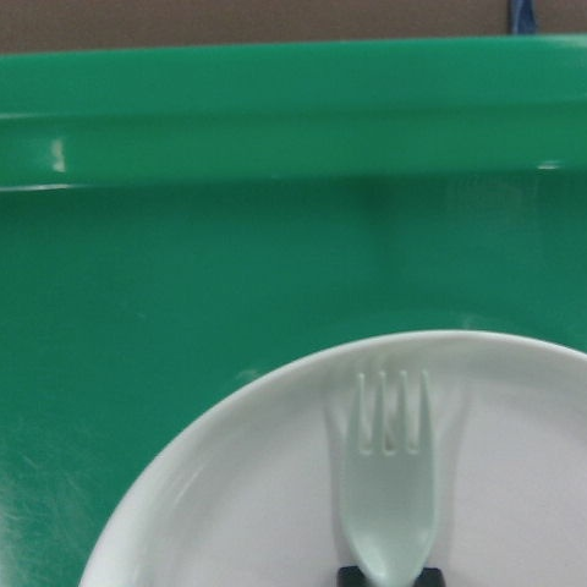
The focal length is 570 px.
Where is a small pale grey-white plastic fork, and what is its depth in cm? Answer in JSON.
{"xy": [389, 483], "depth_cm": 14.8}
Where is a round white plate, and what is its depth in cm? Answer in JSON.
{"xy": [579, 477], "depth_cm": 15.1}
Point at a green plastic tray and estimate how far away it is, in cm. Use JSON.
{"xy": [187, 219], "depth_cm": 15.1}
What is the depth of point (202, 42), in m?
0.150
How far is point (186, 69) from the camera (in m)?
0.117
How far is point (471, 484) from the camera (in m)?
0.151
